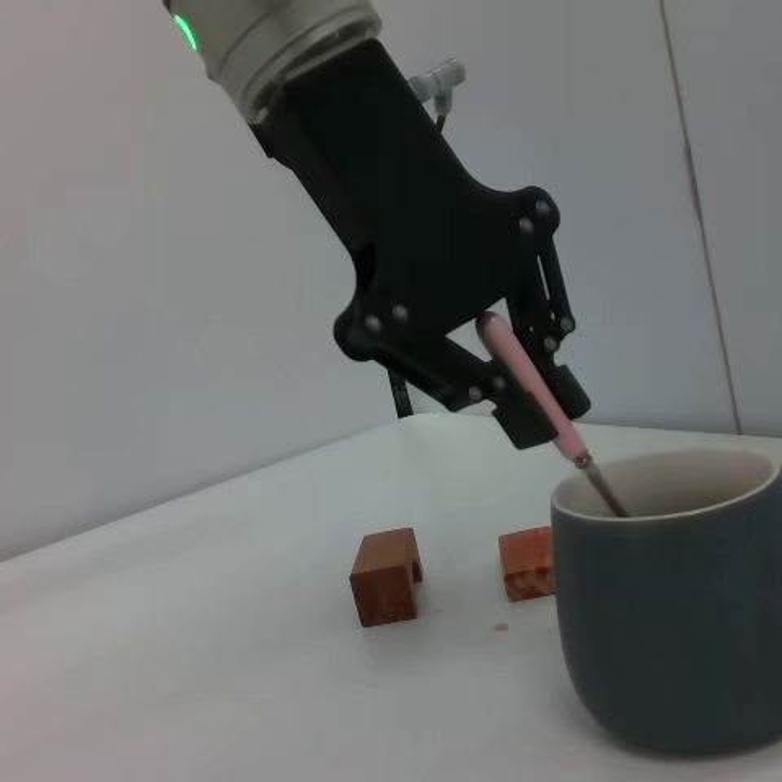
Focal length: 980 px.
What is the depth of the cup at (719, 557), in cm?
34.8
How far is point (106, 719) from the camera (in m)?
0.475
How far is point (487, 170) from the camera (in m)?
0.818
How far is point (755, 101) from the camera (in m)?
0.604
